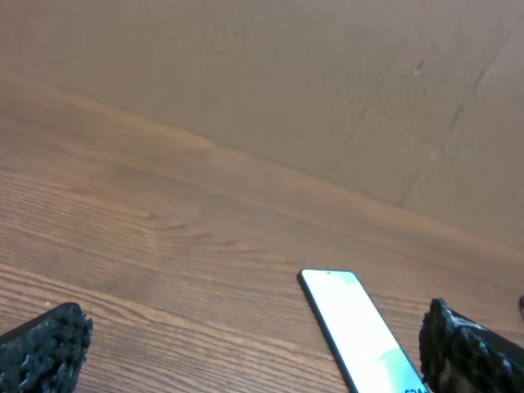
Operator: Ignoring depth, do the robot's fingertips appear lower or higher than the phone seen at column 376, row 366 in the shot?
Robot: In the shot, the robot's fingertips appear higher than the phone seen at column 376, row 366.
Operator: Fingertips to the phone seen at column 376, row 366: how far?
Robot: It measures 26.7 centimeters.
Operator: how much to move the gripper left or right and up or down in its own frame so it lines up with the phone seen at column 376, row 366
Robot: It's 10.4 centimeters right and 19.9 centimeters down in the gripper's frame.
